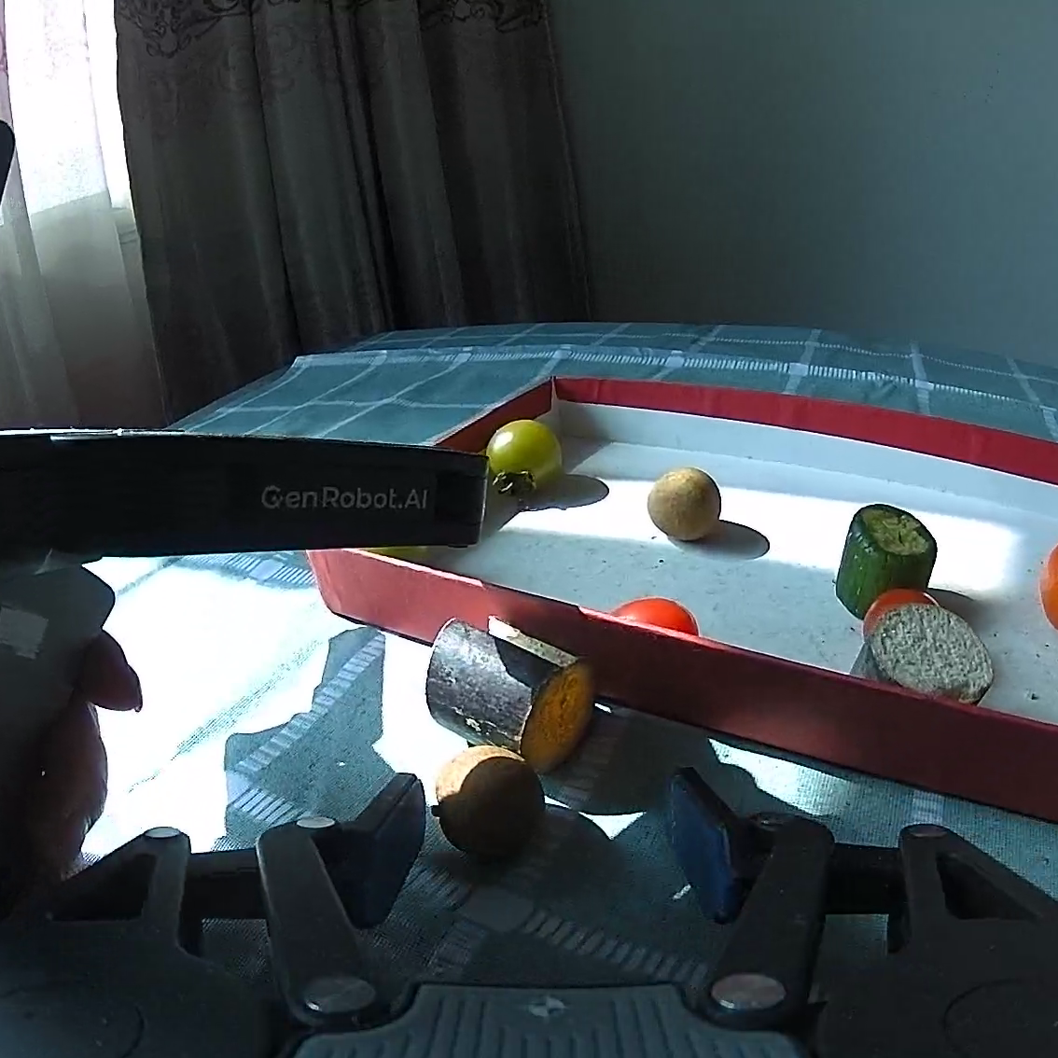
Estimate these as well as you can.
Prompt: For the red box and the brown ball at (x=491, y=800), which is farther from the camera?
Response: The red box.

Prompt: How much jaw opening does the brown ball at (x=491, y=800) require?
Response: ~2.6 cm.

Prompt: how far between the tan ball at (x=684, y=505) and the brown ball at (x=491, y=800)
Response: ~14.9 cm.

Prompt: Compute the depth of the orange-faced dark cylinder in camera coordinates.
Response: ~16.8 cm.

